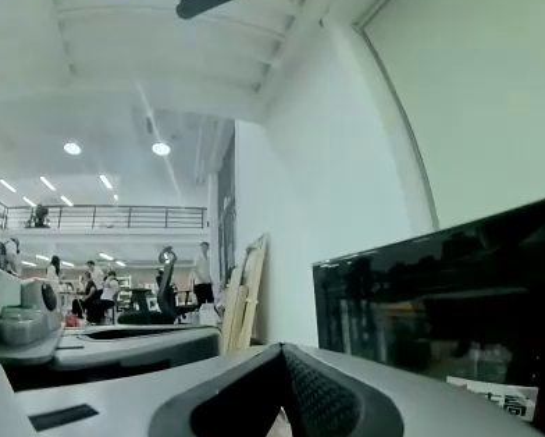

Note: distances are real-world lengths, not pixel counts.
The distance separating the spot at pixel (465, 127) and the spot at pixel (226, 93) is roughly 1.993 m.
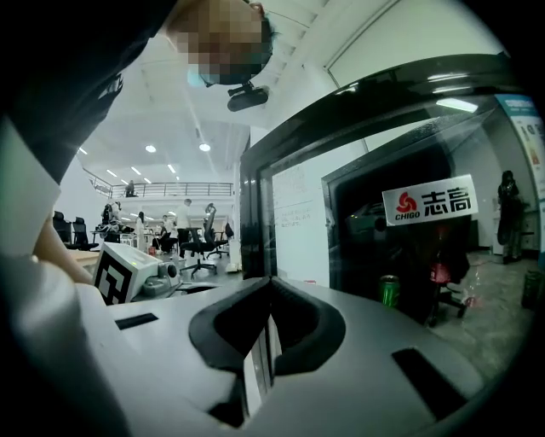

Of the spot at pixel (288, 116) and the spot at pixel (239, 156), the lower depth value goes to the spot at pixel (288, 116).
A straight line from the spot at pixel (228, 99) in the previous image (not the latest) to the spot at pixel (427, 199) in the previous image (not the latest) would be 1.957 m long.
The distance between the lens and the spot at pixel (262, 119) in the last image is 1.826 m.
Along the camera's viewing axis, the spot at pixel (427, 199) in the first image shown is 0.720 m out.
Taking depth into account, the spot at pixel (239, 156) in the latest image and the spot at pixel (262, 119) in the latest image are 4.771 m apart.
